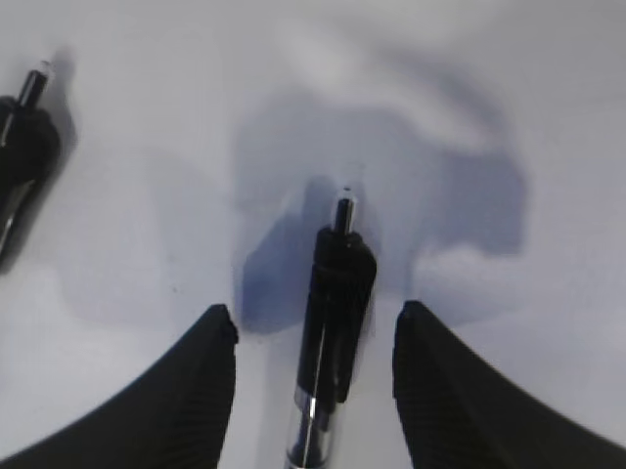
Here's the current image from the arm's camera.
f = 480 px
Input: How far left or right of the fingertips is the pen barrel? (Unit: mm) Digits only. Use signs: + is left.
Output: -6
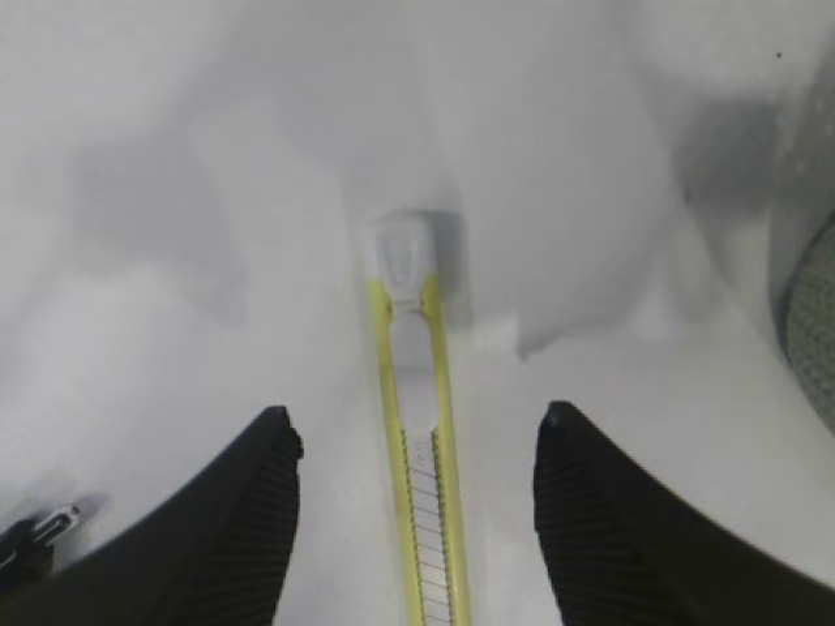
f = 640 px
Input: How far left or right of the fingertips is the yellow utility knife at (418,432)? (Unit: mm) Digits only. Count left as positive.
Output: -1
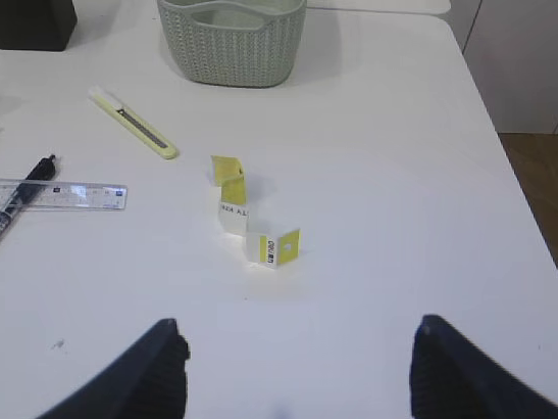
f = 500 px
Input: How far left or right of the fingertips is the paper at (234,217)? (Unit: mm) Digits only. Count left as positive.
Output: +46
